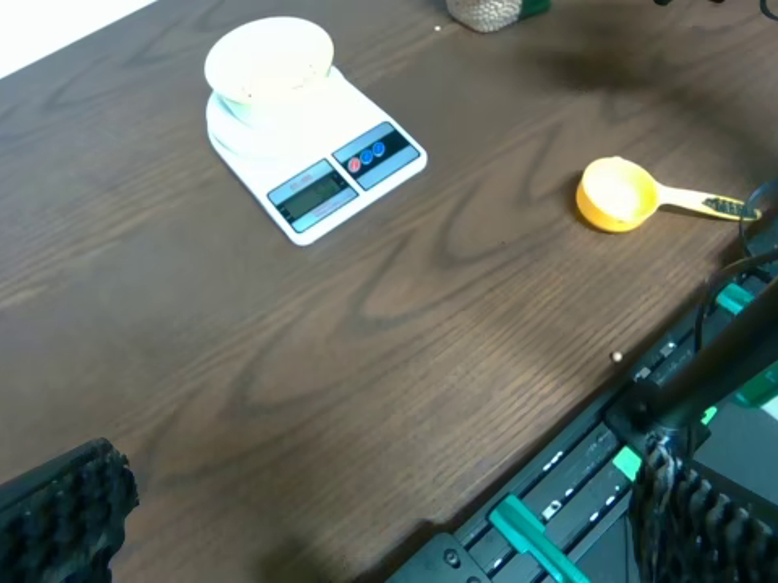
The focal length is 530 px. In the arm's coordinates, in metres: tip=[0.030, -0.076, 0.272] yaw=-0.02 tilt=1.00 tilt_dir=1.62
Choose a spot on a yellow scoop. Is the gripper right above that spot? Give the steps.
Yellow scoop: at (619, 195)
Spot straight below the gripper: (426, 572)
Error right in the picture: about 0.174 m
Error up in the picture: about 0.286 m
Picture right, in the arm's axes = (cos(yaw), sin(yaw)) = (cos(-0.02), sin(-0.02)) = (1.000, -0.020)
Picture up, in the arm's axes = (-sin(yaw), cos(yaw)) = (0.020, 1.000)
Move = error right * picture right + error up * picture up = 0.174 * (1.000, -0.020) + 0.286 * (0.020, 1.000) = (0.180, 0.283) m
New position = tip + move = (0.030, -0.076) + (0.180, 0.283) = (0.210, 0.207) m
Length of the move = sqrt(0.180^2 + 0.283^2) = 0.335 m
Lined up (within 0.02 m)? 0.335 >= 0.02, so no
